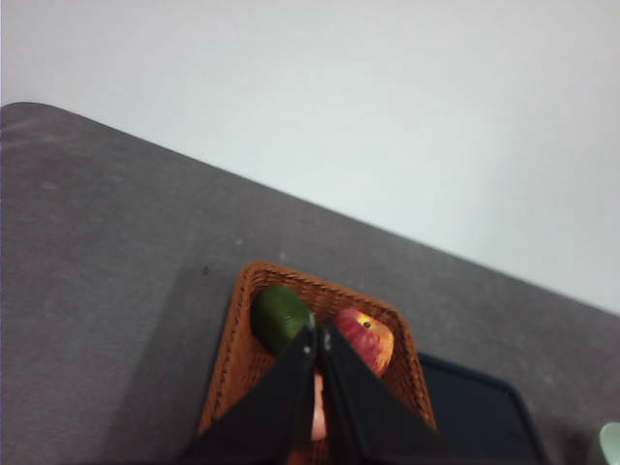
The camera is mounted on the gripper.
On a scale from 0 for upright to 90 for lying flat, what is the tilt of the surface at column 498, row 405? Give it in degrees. 89
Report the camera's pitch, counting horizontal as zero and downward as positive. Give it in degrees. 29
